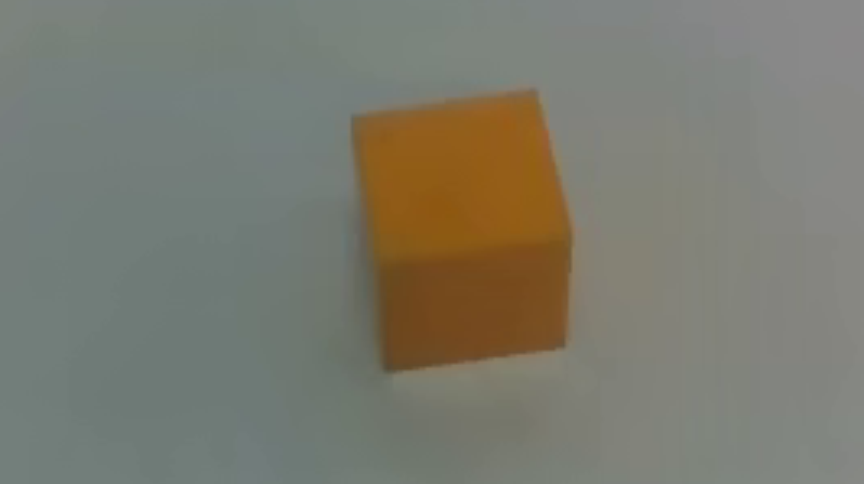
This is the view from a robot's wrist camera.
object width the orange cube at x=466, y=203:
3.9 cm
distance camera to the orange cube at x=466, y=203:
39.9 cm
